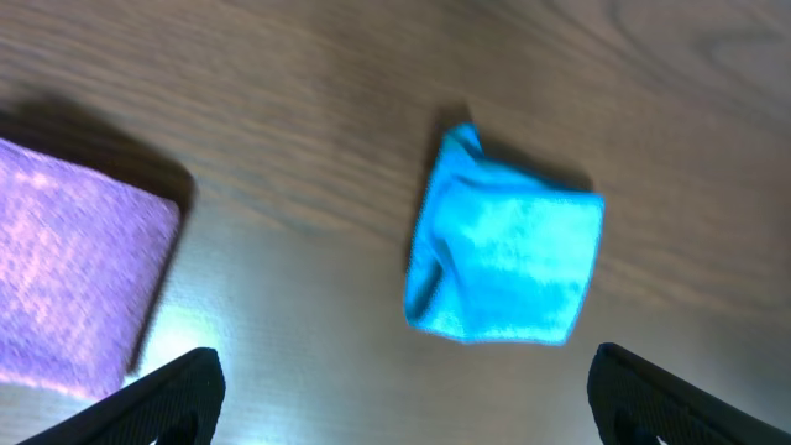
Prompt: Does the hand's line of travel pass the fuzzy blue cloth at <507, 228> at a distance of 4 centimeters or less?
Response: no

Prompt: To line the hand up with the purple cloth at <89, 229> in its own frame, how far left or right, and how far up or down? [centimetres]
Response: Aligning the claw with the purple cloth at <89, 229> in the gripper frame takes 17.8 centimeters left and 3.1 centimeters down.

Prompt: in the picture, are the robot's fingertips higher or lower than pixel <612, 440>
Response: The robot's fingertips are higher in the picture.

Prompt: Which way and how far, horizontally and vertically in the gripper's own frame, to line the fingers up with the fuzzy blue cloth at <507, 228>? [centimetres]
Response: Aligning the claw with the fuzzy blue cloth at <507, 228> in the gripper frame takes 7.8 centimeters right and 5.8 centimeters down.

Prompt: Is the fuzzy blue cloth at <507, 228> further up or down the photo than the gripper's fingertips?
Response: In the photo, the fuzzy blue cloth at <507, 228> appears further up.

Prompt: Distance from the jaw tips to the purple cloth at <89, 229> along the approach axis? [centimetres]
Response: The approach-axis offset between the TCP and the purple cloth at <89, 229> is 13.3 centimeters.

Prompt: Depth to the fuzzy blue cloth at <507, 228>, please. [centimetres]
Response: From the lens, the fuzzy blue cloth at <507, 228> is about 29.0 centimeters away.

